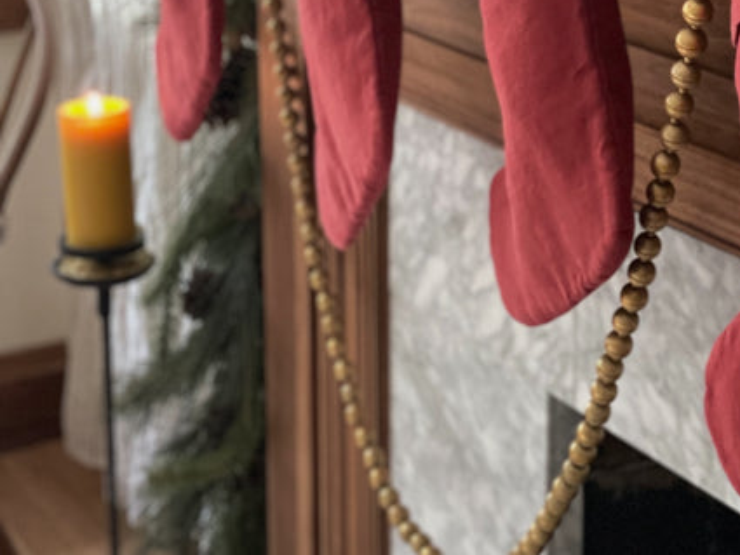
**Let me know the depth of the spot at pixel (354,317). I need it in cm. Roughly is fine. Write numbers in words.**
Two hundred fifty-six centimetres

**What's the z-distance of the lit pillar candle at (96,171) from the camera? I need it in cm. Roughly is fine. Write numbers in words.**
Two hundred sixty-three centimetres

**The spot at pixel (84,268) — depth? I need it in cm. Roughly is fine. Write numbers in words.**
Two hundred sixty-three centimetres

